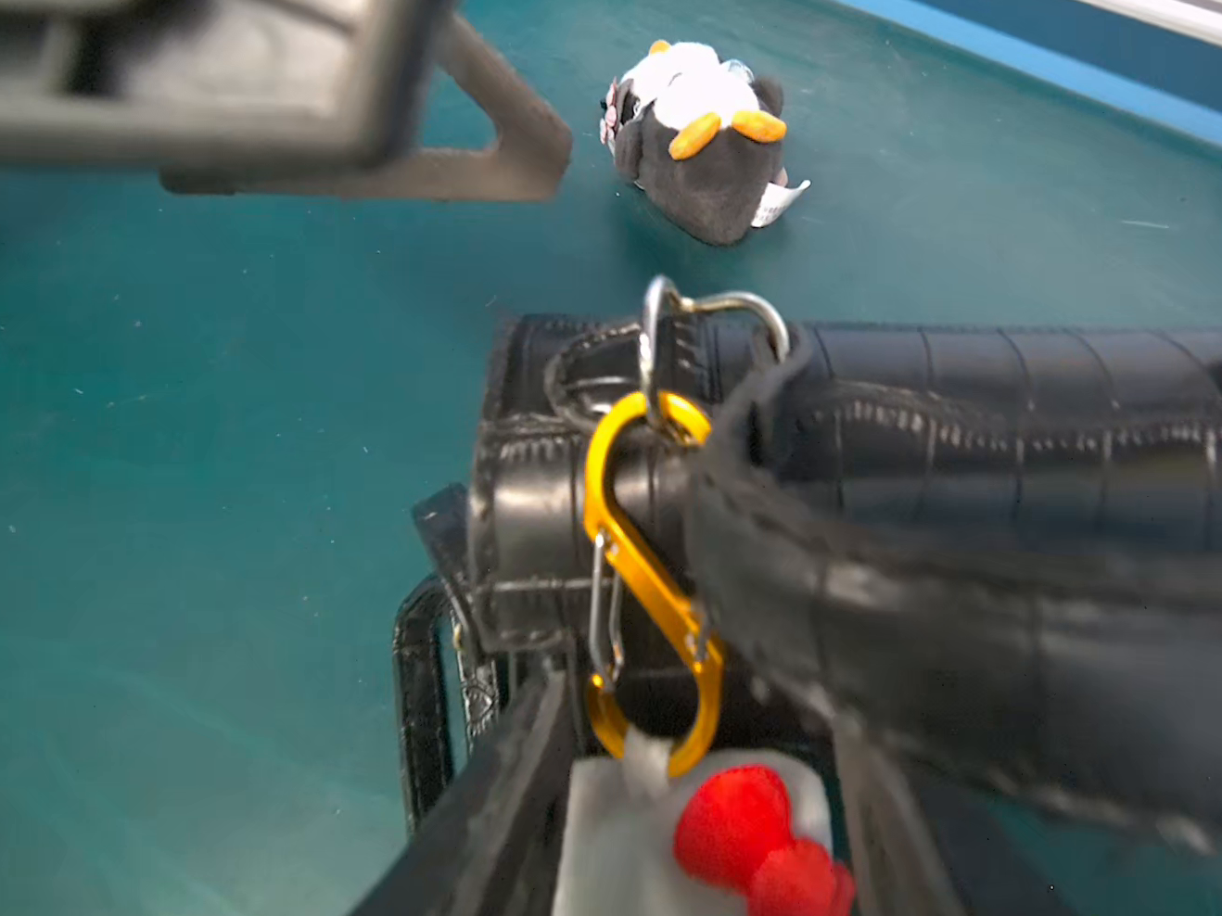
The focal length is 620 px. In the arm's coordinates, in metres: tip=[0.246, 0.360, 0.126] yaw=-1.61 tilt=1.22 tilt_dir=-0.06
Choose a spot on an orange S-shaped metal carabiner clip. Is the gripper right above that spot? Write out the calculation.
Orange S-shaped metal carabiner clip: pixel (601, 508)
Spot straight below the gripper: (687, 764)
Gap right in the picture: about -0.016 m
Gap up in the picture: about 0.027 m
Picture right, in the arm's axes = (cos(yaw), sin(yaw)) = (cos(-1.61), sin(-1.61)) = (-0.039, -0.999)
Picture up, in the arm's axes = (-sin(yaw), cos(yaw)) = (0.999, -0.039)
Move = gap right * picture right + gap up * picture up = -0.016 * (-0.039, -0.999) + 0.027 * (0.999, -0.039) = (0.028, 0.015) m
Goal = tip + move = (0.246, 0.360) + (0.028, 0.015) = (0.274, 0.375) m
Distance to move = sqrt(0.028^2 + 0.015^2) = 0.032 m
Lined up (within 0.02 m)? 0.032 >= 0.02, so no
